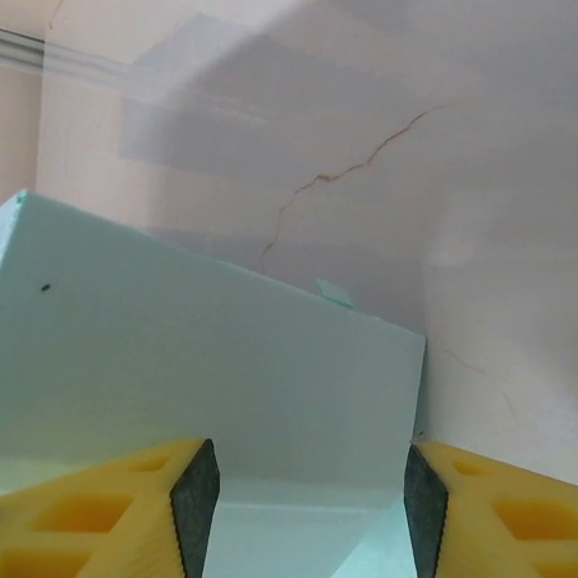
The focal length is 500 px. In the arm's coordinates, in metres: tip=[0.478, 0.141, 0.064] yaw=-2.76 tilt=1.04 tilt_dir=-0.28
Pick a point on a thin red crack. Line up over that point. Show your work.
Thin red crack: at (325, 178)
Where the gripper would land: (468, 432)
Gap right in the picture ≈ -0.054 m
Gap up in the picture ≈ 0.077 m
Picture right, in the arm's axes = (cos(yaw), sin(yaw)) = (cos(-2.76), sin(-2.76)) = (-0.928, -0.372)
Picture up, in the arm's axes = (-sin(yaw), cos(yaw)) = (0.372, -0.928)
Move = gap right × picture right + gap up × picture up = -0.054 × (-0.928, -0.372) + 0.077 × (0.372, -0.928) = (0.079, -0.051) m
Goal = tip + move = (0.478, 0.141) + (0.079, -0.051) = (0.557, 0.090) m
Distance to move = √(0.079² + (-0.051)²) = 0.094 m
Lined up before moving (within 0.02 m)? 0.094 ≥ 0.02, so no
